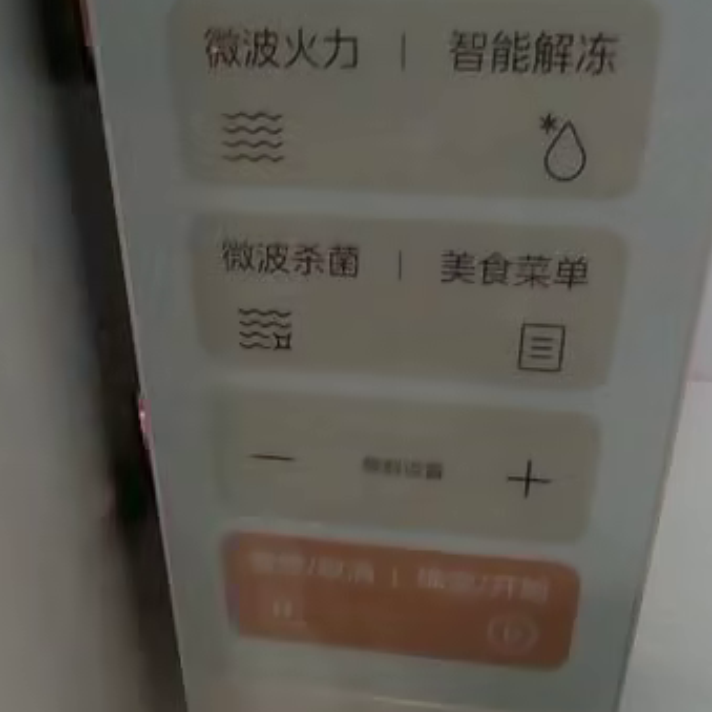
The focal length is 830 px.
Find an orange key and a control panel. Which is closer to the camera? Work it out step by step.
Orange key: at (400, 601), depth ≈ 13.6 cm
Control panel: at (395, 330), depth ≈ 11.3 cm
Compare the depths: 11.3 < 13.6
Closer to the camera: control panel
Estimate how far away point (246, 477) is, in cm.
12.9
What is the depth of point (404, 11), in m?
0.094
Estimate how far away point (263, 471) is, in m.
0.127
